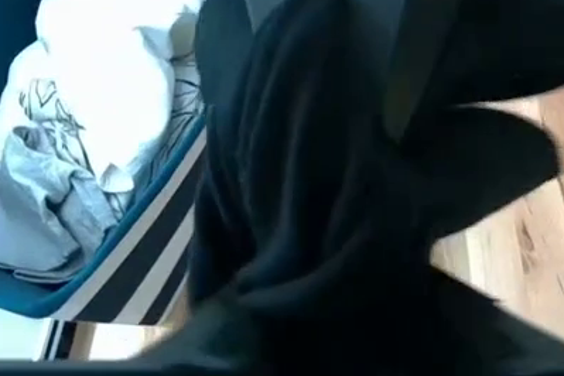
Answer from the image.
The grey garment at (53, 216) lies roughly 30.1 centimeters from the fingertips.
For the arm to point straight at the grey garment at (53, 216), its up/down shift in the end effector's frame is 7.8 centimeters down.
